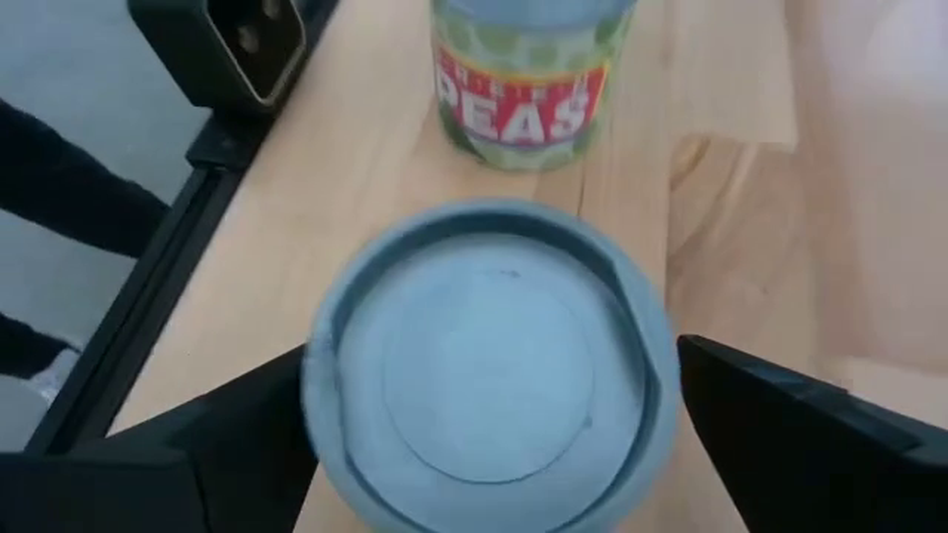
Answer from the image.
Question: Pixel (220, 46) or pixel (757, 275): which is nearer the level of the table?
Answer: pixel (757, 275)

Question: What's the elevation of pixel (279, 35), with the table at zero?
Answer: 1.0 inches

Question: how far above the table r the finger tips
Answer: 1.3 inches

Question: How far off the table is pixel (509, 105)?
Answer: 1.3 inches

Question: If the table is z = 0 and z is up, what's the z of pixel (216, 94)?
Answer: 0.9 inches

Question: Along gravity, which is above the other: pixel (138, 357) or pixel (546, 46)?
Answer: pixel (546, 46)

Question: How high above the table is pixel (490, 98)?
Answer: 1.3 inches

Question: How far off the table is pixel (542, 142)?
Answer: 0.6 inches

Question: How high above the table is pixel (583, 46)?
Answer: 2.0 inches

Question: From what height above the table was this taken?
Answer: 5.4 inches

